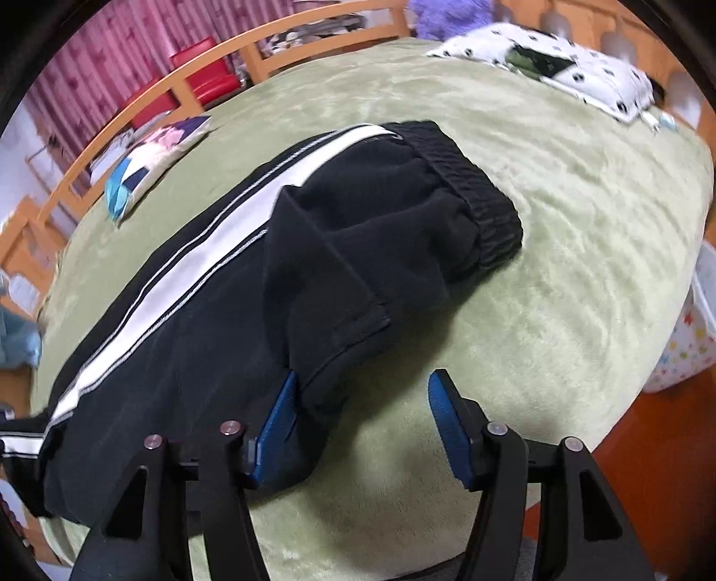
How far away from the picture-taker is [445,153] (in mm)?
171

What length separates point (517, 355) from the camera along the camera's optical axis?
5.66 inches

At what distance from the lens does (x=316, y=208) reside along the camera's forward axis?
0.521 feet

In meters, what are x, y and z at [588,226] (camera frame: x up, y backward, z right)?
(0.067, -0.173, 0.195)

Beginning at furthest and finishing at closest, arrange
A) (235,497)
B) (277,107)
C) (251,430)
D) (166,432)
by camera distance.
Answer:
1. (277,107)
2. (166,432)
3. (251,430)
4. (235,497)

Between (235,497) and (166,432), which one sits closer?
(235,497)

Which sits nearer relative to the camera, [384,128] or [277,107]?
[384,128]

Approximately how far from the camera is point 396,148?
169 millimetres

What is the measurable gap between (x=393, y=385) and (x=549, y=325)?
4.22 inches

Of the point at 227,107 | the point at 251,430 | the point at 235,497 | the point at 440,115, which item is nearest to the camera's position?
the point at 235,497

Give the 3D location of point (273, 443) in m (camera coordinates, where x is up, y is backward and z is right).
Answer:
(-0.045, -0.077, -0.029)

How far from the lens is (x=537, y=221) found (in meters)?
0.186

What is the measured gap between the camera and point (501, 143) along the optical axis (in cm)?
24.9

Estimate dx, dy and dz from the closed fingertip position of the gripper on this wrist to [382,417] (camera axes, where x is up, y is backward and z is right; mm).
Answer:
(-28, -17, 9)

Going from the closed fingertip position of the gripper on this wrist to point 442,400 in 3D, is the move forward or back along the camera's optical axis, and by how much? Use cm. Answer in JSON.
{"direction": "back", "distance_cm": 3.2}

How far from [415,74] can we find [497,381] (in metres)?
0.658

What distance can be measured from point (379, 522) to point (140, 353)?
246 mm

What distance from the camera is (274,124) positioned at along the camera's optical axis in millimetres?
435

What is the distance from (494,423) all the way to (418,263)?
84 millimetres

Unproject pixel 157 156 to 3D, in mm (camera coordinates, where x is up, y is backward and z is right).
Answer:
(361, -457, -501)

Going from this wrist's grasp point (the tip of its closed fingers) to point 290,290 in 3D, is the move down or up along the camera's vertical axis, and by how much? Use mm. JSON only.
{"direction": "up", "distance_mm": 44}

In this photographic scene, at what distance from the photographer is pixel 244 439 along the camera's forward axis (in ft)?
0.232

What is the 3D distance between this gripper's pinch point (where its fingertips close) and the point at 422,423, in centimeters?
4.4

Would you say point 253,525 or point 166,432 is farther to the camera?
point 166,432

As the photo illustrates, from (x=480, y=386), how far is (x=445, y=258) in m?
0.075

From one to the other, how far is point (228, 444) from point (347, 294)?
7.9cm

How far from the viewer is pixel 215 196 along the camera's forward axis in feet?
1.082
